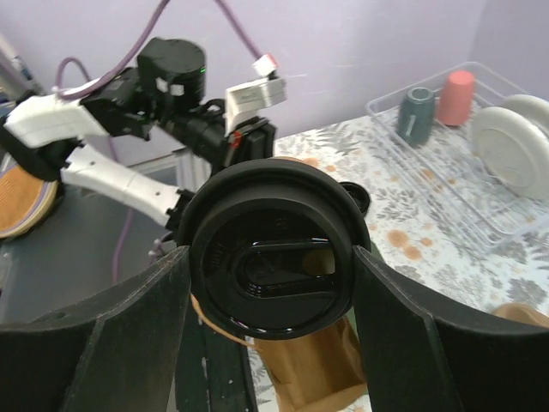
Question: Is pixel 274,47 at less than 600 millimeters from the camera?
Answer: no

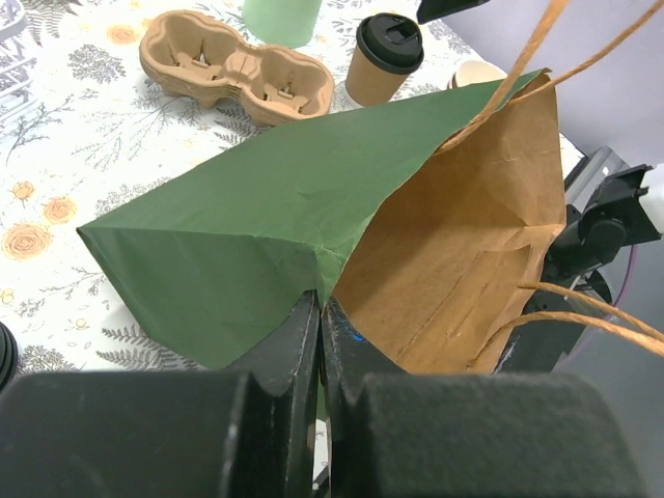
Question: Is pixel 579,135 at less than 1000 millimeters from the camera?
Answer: yes

